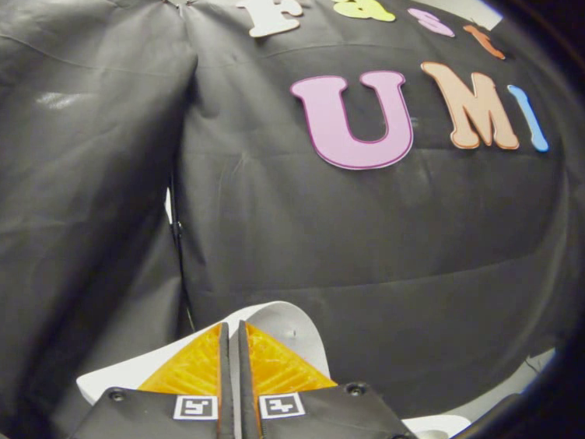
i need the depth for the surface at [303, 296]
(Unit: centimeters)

Close to 56.9 centimeters.

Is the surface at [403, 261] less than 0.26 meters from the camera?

No

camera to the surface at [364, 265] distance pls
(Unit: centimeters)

I'd say 56.4 centimeters.

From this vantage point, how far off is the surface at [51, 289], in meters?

It's about 0.229 meters away.

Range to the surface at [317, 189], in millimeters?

About 588 millimeters.

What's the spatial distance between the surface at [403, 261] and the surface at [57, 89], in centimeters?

The distance is about 82.0 centimeters.

